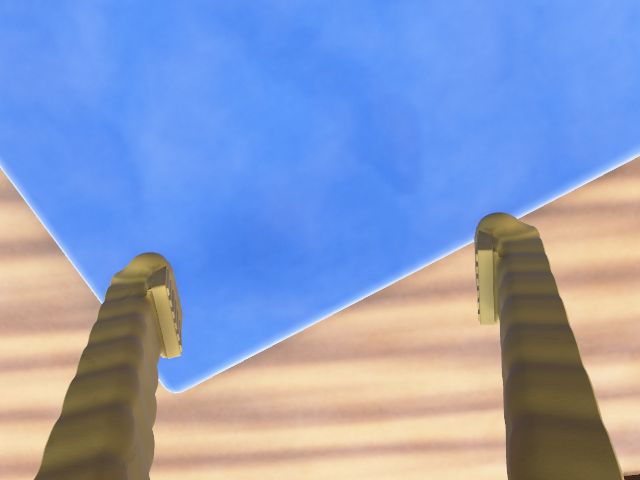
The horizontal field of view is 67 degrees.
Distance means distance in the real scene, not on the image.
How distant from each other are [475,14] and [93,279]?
26.7 centimetres

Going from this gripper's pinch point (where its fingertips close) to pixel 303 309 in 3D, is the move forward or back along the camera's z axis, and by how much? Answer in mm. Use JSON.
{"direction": "forward", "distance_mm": 67}

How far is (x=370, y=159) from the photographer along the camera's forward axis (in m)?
0.274

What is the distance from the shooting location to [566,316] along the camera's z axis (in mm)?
133

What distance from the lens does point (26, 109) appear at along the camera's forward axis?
27.0cm

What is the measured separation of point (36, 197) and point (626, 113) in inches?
13.34

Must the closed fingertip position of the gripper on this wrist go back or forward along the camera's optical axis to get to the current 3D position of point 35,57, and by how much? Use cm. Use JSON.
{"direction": "forward", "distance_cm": 2.9}

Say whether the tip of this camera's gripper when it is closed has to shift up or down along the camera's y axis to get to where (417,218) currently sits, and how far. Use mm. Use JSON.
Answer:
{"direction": "up", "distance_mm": 28}

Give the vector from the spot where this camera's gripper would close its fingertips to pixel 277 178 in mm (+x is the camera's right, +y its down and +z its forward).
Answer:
(-27, -51, 45)

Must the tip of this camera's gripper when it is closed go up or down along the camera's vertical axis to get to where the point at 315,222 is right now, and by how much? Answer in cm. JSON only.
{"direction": "up", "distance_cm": 2.6}

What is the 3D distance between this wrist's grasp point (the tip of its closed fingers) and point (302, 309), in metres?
0.074

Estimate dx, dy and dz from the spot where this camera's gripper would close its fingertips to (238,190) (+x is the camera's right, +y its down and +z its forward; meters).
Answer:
(-0.050, -0.044, 0.047)

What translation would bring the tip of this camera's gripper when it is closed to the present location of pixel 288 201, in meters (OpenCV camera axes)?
(-0.021, -0.038, 0.048)

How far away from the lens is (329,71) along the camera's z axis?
261 millimetres

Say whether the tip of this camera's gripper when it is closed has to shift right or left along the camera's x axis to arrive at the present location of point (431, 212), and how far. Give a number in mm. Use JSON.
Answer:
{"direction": "right", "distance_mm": 63}

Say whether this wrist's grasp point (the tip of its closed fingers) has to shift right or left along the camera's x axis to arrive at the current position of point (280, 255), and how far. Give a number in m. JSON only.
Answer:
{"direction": "left", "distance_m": 0.026}

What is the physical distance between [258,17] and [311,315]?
0.174 metres

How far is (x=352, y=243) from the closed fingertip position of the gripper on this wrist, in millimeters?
59

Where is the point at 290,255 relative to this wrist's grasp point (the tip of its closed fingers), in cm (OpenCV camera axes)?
(-2.0, -0.6, 5.7)

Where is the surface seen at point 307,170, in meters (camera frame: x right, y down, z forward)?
(-0.007, -0.040, 0.276)
